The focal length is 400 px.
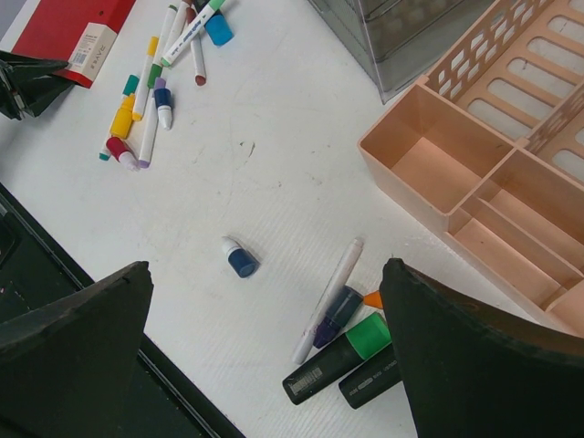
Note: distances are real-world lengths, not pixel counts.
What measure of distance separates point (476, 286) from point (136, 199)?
37.7cm

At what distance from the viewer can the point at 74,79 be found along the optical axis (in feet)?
1.805

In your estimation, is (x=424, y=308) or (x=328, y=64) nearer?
(x=424, y=308)

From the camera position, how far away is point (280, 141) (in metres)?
0.419

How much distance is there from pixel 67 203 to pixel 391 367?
1.484 ft

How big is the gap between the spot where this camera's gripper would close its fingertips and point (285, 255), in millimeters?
236

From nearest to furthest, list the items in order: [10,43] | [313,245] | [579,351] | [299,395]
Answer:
[579,351] < [299,395] < [313,245] < [10,43]

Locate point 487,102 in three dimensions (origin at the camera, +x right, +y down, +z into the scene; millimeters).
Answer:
(172, -102, 356)

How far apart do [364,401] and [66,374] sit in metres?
0.281

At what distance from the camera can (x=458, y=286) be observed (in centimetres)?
32.6

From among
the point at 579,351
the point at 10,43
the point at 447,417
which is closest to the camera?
the point at 579,351

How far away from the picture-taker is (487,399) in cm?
8.0

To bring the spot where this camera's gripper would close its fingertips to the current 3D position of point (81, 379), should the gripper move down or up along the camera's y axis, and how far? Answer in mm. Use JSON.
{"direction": "down", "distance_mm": 19}

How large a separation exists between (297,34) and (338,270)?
273 millimetres

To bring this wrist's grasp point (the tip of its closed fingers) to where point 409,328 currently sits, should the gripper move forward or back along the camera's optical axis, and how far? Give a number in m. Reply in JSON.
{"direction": "back", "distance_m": 0.027}

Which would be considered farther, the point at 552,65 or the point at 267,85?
the point at 267,85

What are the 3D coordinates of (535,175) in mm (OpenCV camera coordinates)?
(158, -28, 265)

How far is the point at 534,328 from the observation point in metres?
0.085

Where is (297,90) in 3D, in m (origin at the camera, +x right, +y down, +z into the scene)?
(0.006, -0.139, 0.429)

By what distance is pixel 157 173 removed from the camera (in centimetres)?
47.0

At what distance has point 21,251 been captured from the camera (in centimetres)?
52.2

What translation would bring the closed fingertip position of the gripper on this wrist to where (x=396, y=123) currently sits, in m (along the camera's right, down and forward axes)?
(0.090, -0.093, 0.160)

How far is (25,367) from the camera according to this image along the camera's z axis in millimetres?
70

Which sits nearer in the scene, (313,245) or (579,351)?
(579,351)

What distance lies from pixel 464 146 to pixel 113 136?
411 millimetres

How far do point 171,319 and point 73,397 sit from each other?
34.0 cm

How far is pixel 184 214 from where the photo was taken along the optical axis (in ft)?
1.442
